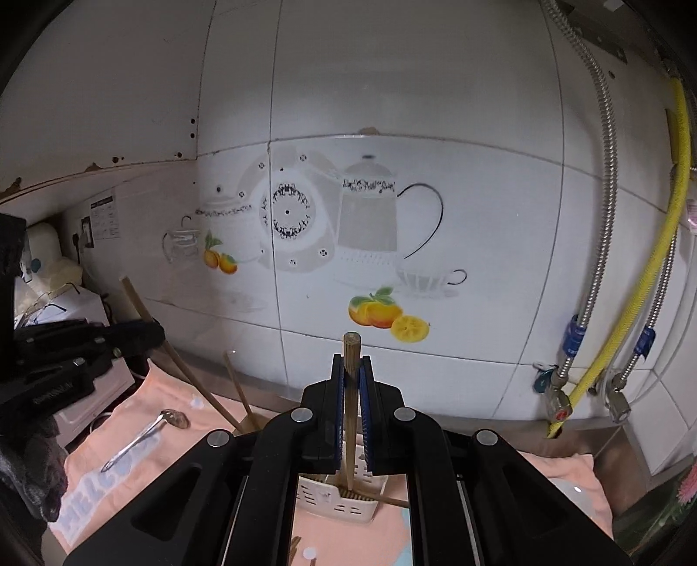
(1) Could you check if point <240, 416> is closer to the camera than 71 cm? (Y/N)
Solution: Y.
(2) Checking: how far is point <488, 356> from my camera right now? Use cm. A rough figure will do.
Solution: 30 cm.
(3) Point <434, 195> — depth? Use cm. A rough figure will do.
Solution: 25 cm.
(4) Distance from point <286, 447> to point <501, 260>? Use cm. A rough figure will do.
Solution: 27 cm.
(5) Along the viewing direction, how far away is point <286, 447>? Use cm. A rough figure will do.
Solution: 6 cm.
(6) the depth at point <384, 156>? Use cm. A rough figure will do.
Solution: 24 cm.
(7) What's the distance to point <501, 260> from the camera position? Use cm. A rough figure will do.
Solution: 25 cm.
